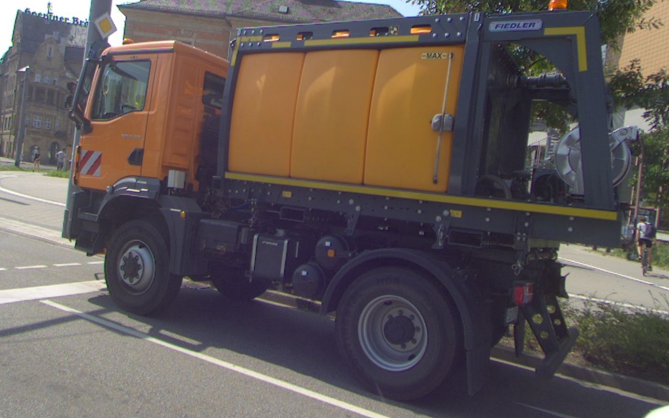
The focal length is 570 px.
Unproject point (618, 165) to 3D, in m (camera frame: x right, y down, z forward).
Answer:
(2.08, -0.31, 4.52)

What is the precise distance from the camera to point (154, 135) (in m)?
6.15

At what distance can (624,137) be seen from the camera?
475 centimetres

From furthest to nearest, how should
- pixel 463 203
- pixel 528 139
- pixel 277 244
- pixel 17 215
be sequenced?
pixel 17 215
pixel 528 139
pixel 277 244
pixel 463 203

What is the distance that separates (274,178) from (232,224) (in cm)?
75

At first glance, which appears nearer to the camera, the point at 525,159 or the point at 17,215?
the point at 525,159

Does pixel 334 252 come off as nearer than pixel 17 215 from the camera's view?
Yes

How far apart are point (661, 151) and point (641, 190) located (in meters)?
22.8

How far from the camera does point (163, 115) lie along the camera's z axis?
20.1 feet

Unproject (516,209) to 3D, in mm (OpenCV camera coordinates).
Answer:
(1322, 4, 4418)

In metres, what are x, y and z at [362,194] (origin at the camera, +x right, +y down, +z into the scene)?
(0.23, -0.12, 5.01)

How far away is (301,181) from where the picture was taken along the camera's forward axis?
5.21 metres

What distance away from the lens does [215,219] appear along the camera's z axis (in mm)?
6395

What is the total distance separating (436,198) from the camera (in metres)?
4.66

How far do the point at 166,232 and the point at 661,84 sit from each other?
18.6ft

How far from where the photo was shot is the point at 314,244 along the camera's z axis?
5614mm

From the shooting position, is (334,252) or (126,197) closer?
(334,252)

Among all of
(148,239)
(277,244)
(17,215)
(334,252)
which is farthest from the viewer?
(17,215)

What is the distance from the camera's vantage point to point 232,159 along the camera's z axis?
18.6 feet

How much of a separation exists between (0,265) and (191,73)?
4.05m

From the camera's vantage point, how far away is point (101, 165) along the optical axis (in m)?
6.54

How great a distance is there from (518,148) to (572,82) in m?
0.90

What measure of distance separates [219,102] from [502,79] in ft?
9.49
